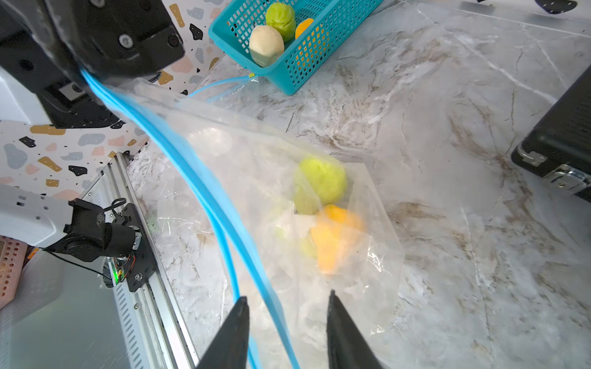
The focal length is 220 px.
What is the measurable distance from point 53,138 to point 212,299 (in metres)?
0.578

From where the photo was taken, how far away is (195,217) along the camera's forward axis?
452 mm

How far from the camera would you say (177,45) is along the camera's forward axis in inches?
6.31

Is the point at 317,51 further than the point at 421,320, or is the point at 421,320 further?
the point at 317,51

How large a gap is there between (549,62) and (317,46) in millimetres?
334

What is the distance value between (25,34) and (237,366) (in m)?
0.205

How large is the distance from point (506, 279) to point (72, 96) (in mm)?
442

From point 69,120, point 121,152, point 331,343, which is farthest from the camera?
point 121,152

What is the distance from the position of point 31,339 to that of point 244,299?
79.5 centimetres

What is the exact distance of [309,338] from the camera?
0.303 m

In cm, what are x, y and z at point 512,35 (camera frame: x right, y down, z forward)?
(32.9, -21.1, 34.5)

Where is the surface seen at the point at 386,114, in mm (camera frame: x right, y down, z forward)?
(151, -109, 375)

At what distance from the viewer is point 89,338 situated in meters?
0.445

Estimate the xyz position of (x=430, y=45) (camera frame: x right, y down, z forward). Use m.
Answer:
(0.233, -0.226, 0.389)

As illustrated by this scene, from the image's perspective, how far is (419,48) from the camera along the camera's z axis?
1.292 ft

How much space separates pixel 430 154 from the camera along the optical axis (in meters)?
0.329

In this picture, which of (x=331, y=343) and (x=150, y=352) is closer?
(x=331, y=343)

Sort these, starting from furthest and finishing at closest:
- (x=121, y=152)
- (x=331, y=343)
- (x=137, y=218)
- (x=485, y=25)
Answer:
(x=121, y=152)
(x=137, y=218)
(x=485, y=25)
(x=331, y=343)

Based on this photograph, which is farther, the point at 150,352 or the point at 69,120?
the point at 150,352

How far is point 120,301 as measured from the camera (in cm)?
44.8

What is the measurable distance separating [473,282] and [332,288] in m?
0.163

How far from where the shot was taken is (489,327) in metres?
0.249

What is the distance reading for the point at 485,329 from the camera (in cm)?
24.9
